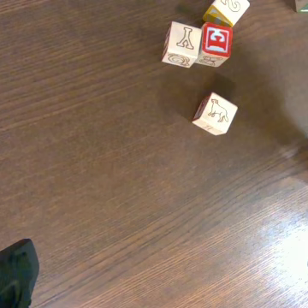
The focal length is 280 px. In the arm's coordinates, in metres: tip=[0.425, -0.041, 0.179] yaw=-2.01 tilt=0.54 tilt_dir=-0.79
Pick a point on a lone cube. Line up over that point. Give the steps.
Lone cube: pixel (215, 113)
Where the gripper would land: (136, 196)
Error right in the image ~ 0.072 m
Error up in the image ~ 0.081 m
Image right, in the arm's axes = (cos(yaw), sin(yaw)) = (cos(-2.01), sin(-2.01)) = (-0.425, -0.905)
Image up, in the arm's axes = (-sin(yaw), cos(yaw)) = (0.905, -0.425)
Move = error right * image right + error up * image up = 0.072 * (-0.425, -0.905) + 0.081 * (0.905, -0.425) = (0.043, -0.100) m
New position = tip + move = (0.425, -0.041) + (0.043, -0.100) = (0.468, -0.141) m
Length of the move = sqrt(0.043**2 + (-0.100)**2) = 0.109 m
Lined up already (within 0.02 m)? 0.109 >= 0.02, so no
